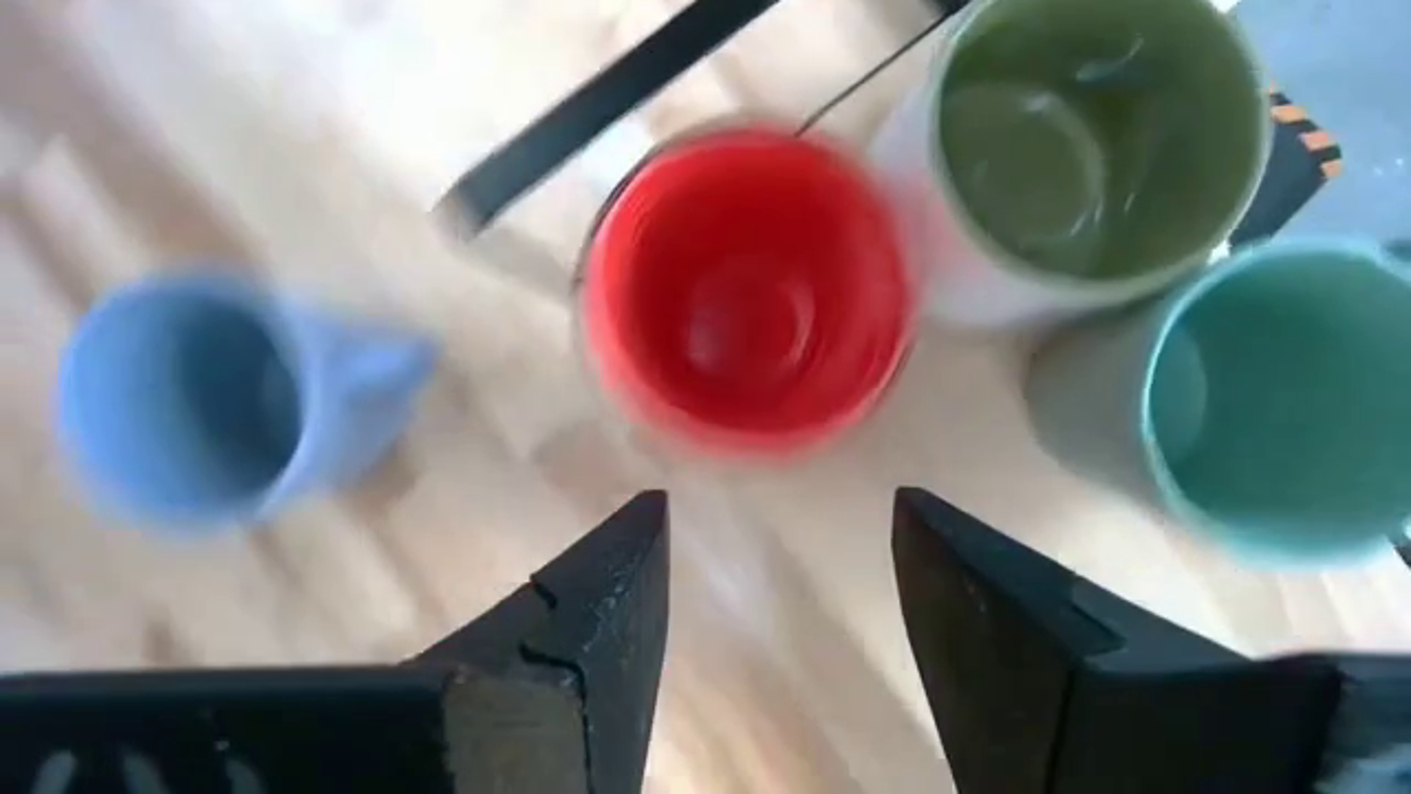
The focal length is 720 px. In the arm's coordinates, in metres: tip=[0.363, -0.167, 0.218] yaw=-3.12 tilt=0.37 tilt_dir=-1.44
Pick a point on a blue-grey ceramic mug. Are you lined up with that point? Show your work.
Blue-grey ceramic mug: at (237, 395)
Spot straight below the gripper: (763, 442)
Error right in the image: about -0.230 m
Error up in the image: about 0.020 m
Image right, in the arm's axes = (cos(yaw), sin(yaw)) = (cos(-3.12), sin(-3.12)) = (-1.000, -0.022)
Image up, in the arm's axes = (-sin(yaw), cos(yaw)) = (0.022, -1.000)
Move = error right * image right + error up * image up = -0.230 * (-1.000, -0.022) + 0.020 * (0.022, -1.000) = (0.230, -0.015) m
New position = tip + move = (0.363, -0.167) + (0.230, -0.015) = (0.593, -0.182) m
Distance to move = sqrt(0.230^2 + (-0.015)^2) = 0.230 m
Lined up (within 0.02 m)? 0.230 >= 0.02, so no
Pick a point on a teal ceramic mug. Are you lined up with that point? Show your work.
Teal ceramic mug: at (1218, 398)
Spot straight below the gripper: (763, 442)
Error right in the image: about 0.171 m
Error up in the image: about 0.020 m
Image right, in the arm's axes = (cos(yaw), sin(yaw)) = (cos(-3.12), sin(-3.12)) = (-1.000, -0.022)
Image up, in the arm's axes = (-sin(yaw), cos(yaw)) = (0.022, -1.000)
Move = error right * image right + error up * image up = 0.171 * (-1.000, -0.022) + 0.020 * (0.022, -1.000) = (-0.171, -0.024) m
New position = tip + move = (0.363, -0.167) + (-0.171, -0.024) = (0.192, -0.191) m
Distance to move = sqrt((-0.171)^2 + (-0.024)^2) = 0.173 m
Lined up (within 0.02 m)? 0.173 >= 0.02, so no
